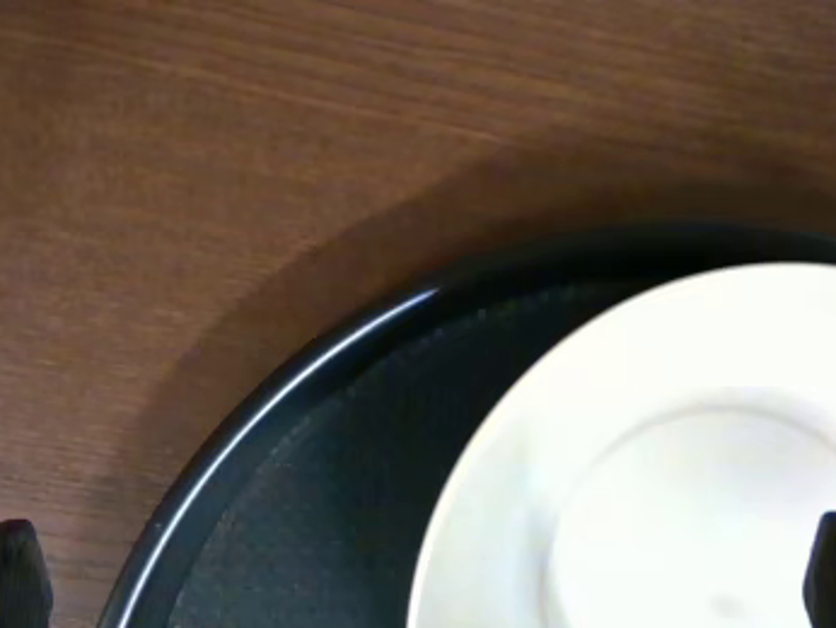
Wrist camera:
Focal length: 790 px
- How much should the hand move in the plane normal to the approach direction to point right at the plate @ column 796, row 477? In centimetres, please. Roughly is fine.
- Move 12 cm to the right and 10 cm down.
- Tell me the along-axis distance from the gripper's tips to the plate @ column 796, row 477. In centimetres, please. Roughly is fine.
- It's 13 cm.
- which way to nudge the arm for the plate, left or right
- Should be right.
